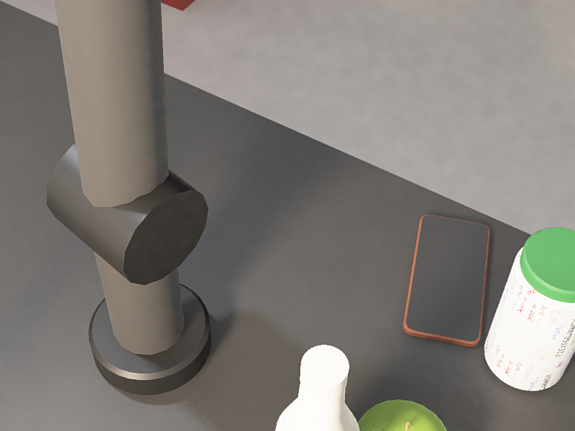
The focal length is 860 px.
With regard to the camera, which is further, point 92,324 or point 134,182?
point 92,324

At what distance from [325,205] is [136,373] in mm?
291

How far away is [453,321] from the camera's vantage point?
2.724 feet

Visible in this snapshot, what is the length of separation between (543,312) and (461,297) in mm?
155

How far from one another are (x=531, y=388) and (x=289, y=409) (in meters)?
0.290

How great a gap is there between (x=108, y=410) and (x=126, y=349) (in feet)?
0.186

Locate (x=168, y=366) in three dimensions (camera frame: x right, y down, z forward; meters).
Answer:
(-0.105, 0.133, 0.761)

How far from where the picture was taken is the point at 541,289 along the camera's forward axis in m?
0.687

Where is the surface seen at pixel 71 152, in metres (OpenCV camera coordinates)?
(-0.162, -0.047, 0.647)

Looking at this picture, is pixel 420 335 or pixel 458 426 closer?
pixel 458 426

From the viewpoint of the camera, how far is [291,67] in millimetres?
2307

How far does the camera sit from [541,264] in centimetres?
69.3

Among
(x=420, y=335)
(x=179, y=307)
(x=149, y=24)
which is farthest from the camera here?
(x=420, y=335)

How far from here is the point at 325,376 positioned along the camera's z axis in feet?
1.754

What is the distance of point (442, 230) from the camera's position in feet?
2.967

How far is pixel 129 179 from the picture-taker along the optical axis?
601mm

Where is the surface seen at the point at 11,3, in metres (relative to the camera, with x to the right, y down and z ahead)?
(-0.787, -0.605, 2.463)

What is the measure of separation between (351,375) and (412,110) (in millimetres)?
1490

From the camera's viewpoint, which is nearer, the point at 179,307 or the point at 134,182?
the point at 134,182

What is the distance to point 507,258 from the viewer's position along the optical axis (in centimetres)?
89.2

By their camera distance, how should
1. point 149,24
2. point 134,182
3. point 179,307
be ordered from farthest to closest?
1. point 179,307
2. point 134,182
3. point 149,24

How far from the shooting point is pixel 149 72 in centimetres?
54.9

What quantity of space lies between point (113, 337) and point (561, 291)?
1.279 feet
